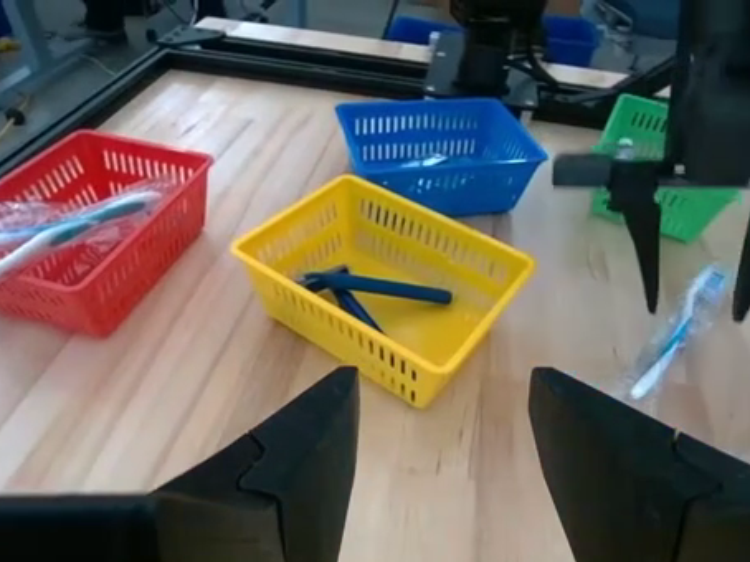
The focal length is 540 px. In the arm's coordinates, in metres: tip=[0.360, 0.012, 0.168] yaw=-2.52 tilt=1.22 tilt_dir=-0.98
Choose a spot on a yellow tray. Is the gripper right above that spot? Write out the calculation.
Yellow tray: pixel (352, 225)
Going straight down, the gripper lands: below the image
Gap right in the image ≈ -0.033 m
Gap up in the image ≈ 0.265 m
Image right, in the arm's axes = (cos(yaw), sin(yaw)) = (cos(-2.52), sin(-2.52)) = (-0.813, -0.582)
Image up, in the arm's axes = (-sin(yaw), cos(yaw)) = (0.582, -0.813)
Move = gap right × image right + gap up × image up = -0.033 × (-0.813, -0.582) + 0.265 × (0.582, -0.813) = (0.181, -0.196) m
Target = tip + move = (0.360, 0.012) + (0.181, -0.196) = (0.541, -0.184) m
Length of the move = √(0.181² + (-0.196)²) = 0.267 m
Lined up (within 0.02 m)? 0.267 ≥ 0.02, so no
